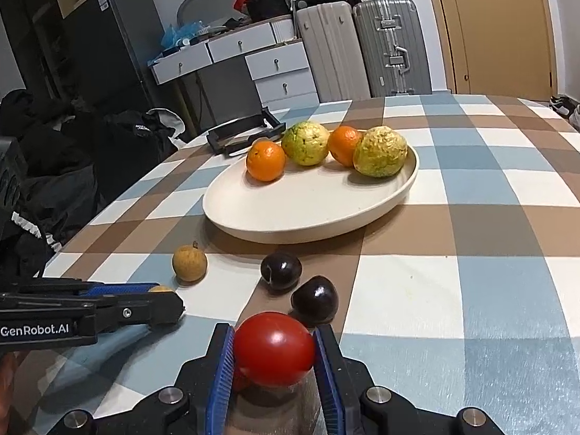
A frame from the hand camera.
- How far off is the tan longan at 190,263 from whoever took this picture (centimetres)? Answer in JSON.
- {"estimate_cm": 24.0}
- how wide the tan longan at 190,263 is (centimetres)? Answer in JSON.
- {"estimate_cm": 2.8}
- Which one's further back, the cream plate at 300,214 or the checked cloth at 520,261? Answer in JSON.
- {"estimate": "cream plate"}
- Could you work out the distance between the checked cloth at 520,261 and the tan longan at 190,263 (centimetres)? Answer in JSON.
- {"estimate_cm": 23.9}
